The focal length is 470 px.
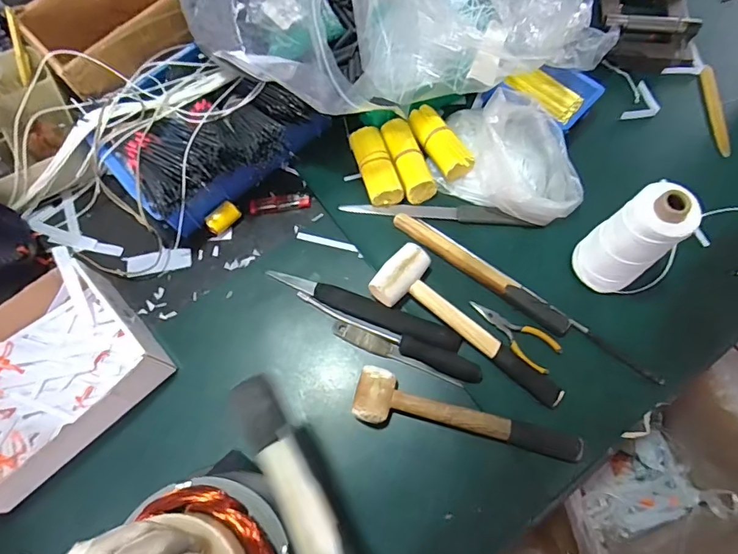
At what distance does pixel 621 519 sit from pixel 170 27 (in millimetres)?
1259

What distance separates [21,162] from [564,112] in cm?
76.5

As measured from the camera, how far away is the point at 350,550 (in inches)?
20.64

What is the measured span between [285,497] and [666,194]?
1.511 ft

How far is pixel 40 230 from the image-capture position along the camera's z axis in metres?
0.69

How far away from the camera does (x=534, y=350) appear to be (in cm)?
58.6

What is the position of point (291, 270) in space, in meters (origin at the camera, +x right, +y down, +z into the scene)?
(-0.106, -0.009, 0.642)

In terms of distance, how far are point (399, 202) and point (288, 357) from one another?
26.1 cm

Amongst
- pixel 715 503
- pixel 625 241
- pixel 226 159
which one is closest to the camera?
pixel 625 241

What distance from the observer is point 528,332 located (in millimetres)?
589

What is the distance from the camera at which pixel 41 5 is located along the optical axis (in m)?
0.65

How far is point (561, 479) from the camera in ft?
1.73

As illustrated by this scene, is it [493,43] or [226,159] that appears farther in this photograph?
[493,43]

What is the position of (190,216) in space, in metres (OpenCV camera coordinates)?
(-0.245, -0.083, 0.640)

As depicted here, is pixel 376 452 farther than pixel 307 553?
Yes

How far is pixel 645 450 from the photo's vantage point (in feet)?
3.29

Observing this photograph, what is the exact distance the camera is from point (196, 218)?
25.32 inches

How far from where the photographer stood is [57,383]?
56.8cm

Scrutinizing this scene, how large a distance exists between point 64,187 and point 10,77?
0.17 meters

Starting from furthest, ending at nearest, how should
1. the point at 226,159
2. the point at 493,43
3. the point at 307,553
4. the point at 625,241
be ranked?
the point at 493,43, the point at 226,159, the point at 625,241, the point at 307,553

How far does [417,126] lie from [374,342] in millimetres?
318

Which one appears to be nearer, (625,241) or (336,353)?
(625,241)

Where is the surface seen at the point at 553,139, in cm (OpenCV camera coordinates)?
(25.8, -19.2, 65.1)
